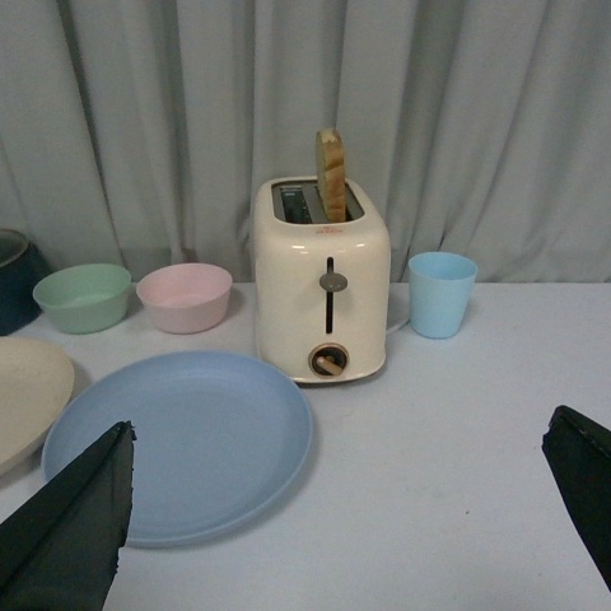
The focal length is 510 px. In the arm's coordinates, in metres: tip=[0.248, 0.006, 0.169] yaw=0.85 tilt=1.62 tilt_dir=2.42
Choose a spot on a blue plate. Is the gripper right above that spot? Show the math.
Blue plate: at (190, 439)
Spot straight below the gripper: below the image
Gap right in the image ≈ -0.093 m
Gap up in the image ≈ 0.271 m
Image right, in the arm's axes = (cos(yaw), sin(yaw)) = (cos(0.85), sin(0.85)) = (0.660, 0.751)
Image up, in the arm's axes = (-sin(yaw), cos(yaw)) = (-0.751, 0.660)
Move = gap right × image right + gap up × image up = -0.093 × (0.660, 0.751) + 0.271 × (-0.751, 0.660) = (-0.265, 0.109) m
Goal = tip + move = (0.248, 0.006) + (-0.265, 0.109) = (-0.017, 0.115) m
Distance to move = √((-0.265)² + 0.109²) = 0.287 m
Lined up (within 0.02 m)? 0.287 ≥ 0.02, so no
